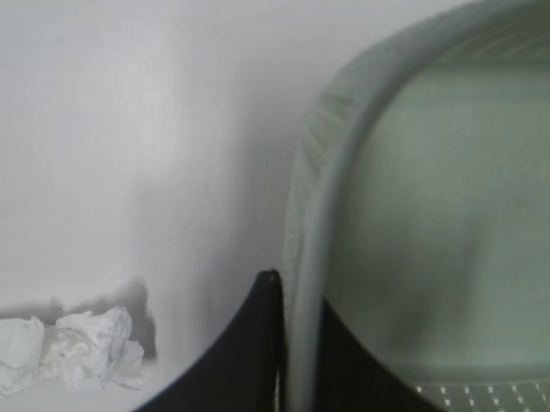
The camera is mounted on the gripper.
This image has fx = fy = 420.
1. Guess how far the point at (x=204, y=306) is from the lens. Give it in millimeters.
It's 213 mm away.
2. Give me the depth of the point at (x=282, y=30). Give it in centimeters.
19.0 cm from the camera.
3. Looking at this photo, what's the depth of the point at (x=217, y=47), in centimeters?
Estimated at 18.8 cm.
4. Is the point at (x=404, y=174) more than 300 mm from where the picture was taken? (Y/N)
N
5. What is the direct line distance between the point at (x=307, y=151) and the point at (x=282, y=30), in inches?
Approximately 2.2 in.
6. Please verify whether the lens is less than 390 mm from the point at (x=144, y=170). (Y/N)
Y
